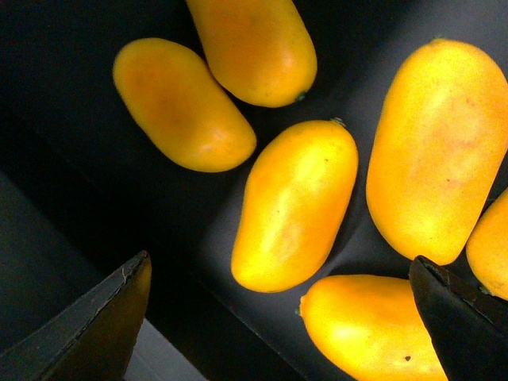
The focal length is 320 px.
- How far left or right should I steer the arm to line up with the mango? Give it in cm.
- I'd say 1.5 cm right.
- Find the depth of the mango. Give it in cm.
- 17.8 cm, roughly.
